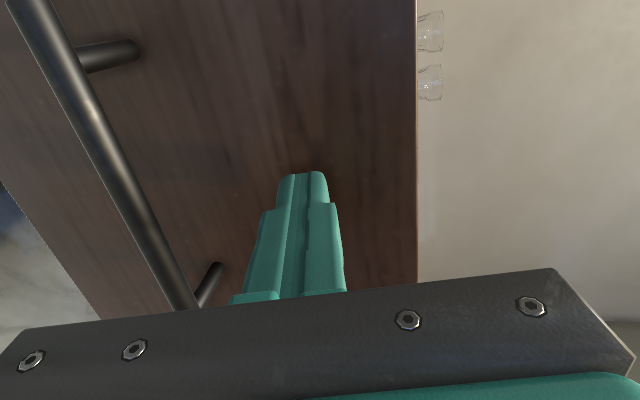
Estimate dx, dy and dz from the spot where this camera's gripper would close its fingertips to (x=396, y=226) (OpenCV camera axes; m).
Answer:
(0.047, 0.018, 0.021)

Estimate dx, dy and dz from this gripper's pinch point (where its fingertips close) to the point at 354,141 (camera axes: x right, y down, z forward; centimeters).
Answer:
(2.3, -2.3, 0.0)

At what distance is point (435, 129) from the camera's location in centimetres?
98.6

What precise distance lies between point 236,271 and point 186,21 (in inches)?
5.53

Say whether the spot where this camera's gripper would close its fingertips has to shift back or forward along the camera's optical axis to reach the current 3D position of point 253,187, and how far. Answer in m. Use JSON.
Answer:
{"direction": "forward", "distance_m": 0.022}

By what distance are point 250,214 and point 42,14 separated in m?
0.12

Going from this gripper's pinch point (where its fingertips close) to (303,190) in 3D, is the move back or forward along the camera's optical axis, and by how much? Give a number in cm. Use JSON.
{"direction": "back", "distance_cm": 2.0}

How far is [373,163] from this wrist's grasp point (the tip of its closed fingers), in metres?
0.04

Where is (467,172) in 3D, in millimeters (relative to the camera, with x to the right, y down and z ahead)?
(465, -87, 1040)

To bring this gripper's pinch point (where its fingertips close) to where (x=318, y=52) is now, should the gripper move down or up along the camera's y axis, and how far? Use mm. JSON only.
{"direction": "up", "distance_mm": 57}

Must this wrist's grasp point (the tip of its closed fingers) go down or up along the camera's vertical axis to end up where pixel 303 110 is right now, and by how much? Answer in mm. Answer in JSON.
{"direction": "up", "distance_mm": 37}

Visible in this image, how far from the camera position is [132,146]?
0.567 feet

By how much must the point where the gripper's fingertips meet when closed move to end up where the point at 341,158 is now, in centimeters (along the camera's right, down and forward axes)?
(1.7, -1.6, 0.6)

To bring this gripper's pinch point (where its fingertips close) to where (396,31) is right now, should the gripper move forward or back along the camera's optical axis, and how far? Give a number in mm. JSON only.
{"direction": "back", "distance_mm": 26}

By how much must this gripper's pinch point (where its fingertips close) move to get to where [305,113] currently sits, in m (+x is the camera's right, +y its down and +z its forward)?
(0.000, -0.035, -0.003)

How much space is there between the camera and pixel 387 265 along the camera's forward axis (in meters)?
0.19

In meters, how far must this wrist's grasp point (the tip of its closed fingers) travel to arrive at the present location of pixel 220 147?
0.05

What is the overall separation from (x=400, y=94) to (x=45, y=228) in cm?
23.7

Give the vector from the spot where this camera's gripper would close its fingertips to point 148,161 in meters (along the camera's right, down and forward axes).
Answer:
(-0.085, -0.017, 0.024)

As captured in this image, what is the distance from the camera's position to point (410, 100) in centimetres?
13.9
